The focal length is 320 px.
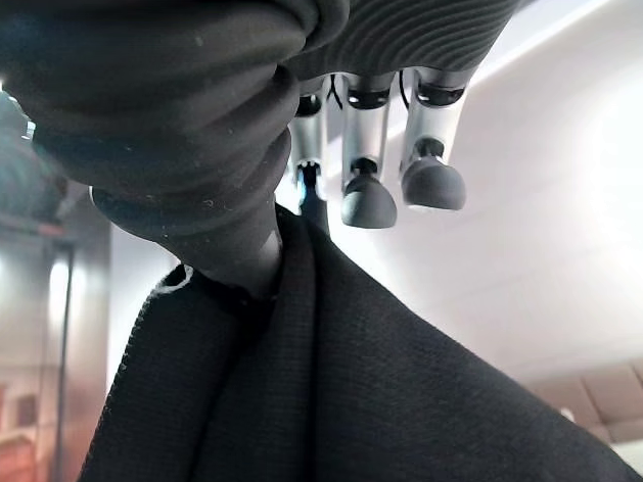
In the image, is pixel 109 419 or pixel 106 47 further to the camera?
pixel 109 419

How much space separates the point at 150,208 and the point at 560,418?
0.302ft

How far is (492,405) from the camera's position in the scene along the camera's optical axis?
63 millimetres

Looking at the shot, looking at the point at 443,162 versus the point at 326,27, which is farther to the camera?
the point at 443,162

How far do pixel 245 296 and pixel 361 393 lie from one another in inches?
1.31

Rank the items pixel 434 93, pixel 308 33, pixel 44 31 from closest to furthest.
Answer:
pixel 44 31, pixel 308 33, pixel 434 93

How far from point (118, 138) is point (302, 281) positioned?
0.043m

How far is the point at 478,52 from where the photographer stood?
9.6cm

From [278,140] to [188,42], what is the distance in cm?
2.6

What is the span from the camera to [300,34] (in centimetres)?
5.5

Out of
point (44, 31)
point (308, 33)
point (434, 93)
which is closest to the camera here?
point (44, 31)

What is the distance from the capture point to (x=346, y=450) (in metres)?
0.054

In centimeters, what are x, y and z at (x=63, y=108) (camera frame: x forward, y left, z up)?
(4.4, 3.5, 1.8)

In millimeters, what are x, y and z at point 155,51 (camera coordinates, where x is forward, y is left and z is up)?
(41, 21, 24)

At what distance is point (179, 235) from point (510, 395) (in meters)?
0.074

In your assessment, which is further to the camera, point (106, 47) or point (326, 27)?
point (326, 27)

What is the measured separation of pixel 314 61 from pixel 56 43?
2.50 inches

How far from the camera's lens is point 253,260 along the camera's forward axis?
0.068 meters

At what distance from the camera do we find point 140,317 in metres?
0.069

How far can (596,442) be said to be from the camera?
0.224 feet

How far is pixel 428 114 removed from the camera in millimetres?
138

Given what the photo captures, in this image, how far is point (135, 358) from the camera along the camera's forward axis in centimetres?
6.5

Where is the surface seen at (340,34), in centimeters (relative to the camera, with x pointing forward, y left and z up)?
(7.9, -0.4, 4.9)
